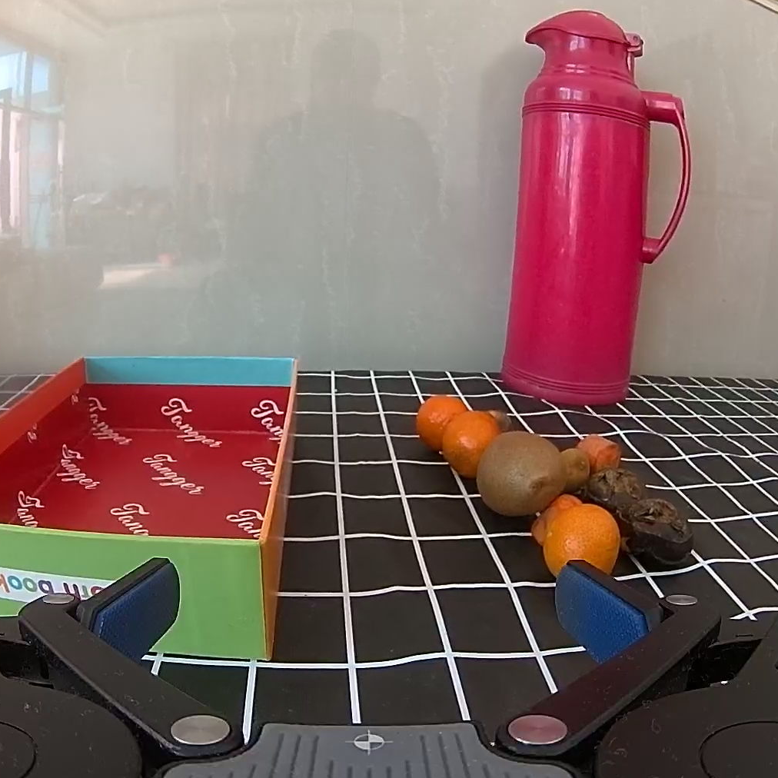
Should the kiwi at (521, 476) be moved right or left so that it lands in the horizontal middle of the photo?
left
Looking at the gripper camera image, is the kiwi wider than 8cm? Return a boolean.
false
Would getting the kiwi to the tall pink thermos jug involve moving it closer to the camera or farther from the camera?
farther
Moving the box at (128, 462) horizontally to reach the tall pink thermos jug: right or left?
right
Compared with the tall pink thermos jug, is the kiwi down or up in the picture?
down
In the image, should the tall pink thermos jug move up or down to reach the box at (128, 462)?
down
